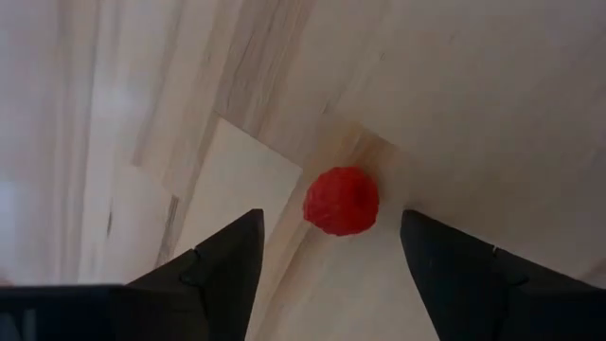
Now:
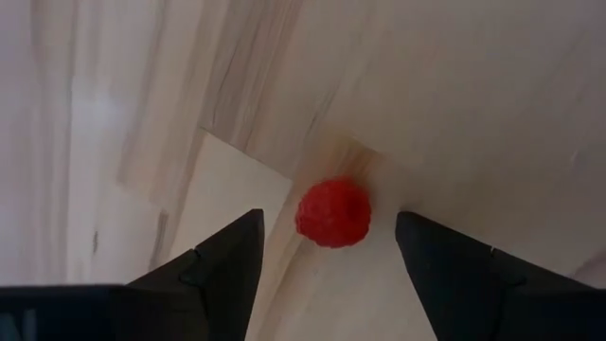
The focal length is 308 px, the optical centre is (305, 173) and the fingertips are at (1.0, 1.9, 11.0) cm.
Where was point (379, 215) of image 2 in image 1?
[386, 205]
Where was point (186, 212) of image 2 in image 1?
[195, 199]
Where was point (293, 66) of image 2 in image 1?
[307, 56]
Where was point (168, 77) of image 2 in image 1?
[185, 63]
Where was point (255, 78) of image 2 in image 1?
[270, 65]
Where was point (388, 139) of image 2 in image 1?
[400, 129]
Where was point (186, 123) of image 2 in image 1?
[201, 108]
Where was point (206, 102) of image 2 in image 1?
[222, 88]
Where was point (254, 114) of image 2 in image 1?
[267, 101]
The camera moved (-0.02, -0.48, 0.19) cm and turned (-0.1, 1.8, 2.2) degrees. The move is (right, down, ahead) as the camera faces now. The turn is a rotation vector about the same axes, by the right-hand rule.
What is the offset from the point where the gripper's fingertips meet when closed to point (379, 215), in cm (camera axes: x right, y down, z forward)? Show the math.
Same point in image 1: (386, 205)
Lens distortion: small
Corrected for the turn = (386, 205) rotated by (0.1, -1.8, -2.2) degrees = (377, 201)
Parallax in y = 201 - 215 = -14 px
Pixels from centre = 201 - 173 = 28 px
Depth = (focal length * move down - pixels from centre * move ahead) / parallax = (308 * (-0.48) - 28 * 0.19) / (-14) = (-147.84 - 5.32) / (-14) = -153.16 / (-14) = 10.9 cm
Right of the camera = (x - centre x) * depth / focal length = (379 - 305) * 10.9 / 308 = 2.6 cm
Down from the camera = (y - centre y) * depth / focal length = (215 - 173) * 10.9 / 308 = 1.5 cm
From the fingertips = (right, down, depth) - fingertips = (2.6, 1.5, 10.9) - (1.0, 1.9, 11.0) = (1.6, -0.4, -0.1) cm
Would closing now pinch that exact spot? yes
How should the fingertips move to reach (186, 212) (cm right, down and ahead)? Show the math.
Same point in image 1: (195, 199)
Lens distortion: small, but there's too little parallax to triangulate reliably
Estimated depth ~ 14.1 cm
Right of the camera = (x - centre x) * depth / focal length = (186 - 305) * 14.1 / 308 = -5.4 cm
Down from the camera = (y - centre y) * depth / focal length = (212 - 173) * 14.1 / 308 = 1.8 cm
From the fingertips = (right, down, depth) - fingertips = (-5.4, 1.8, 14.1) - (1.0, 1.9, 11.0) = (-6.4, -0.1, 3.1) cm
Would closing now pinch that exact spot? no
